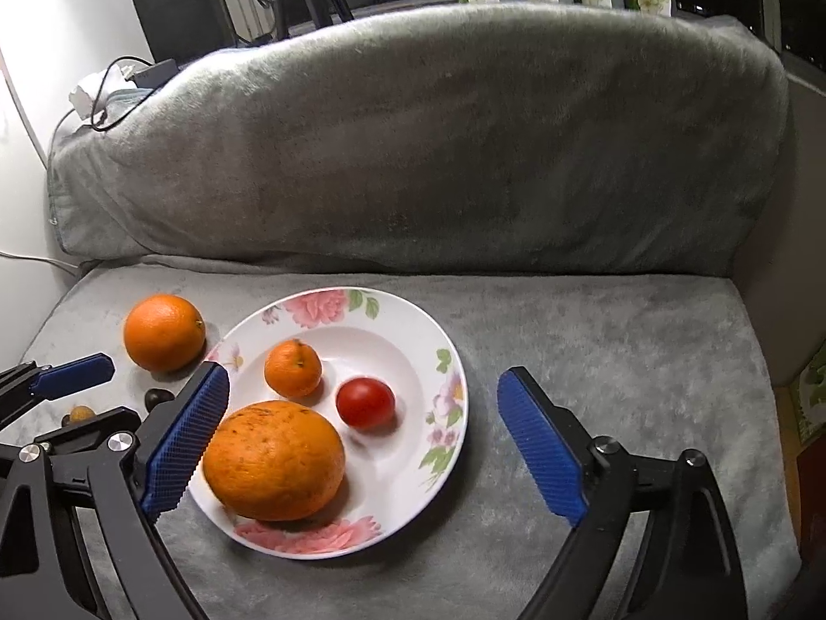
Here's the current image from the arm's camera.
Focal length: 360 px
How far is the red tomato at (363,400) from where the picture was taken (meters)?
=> 0.187 m.
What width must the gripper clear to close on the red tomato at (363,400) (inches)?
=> 1.3 in.
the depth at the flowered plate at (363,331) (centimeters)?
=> 24.2 cm.
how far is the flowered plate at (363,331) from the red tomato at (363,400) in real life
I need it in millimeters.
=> 62 mm.
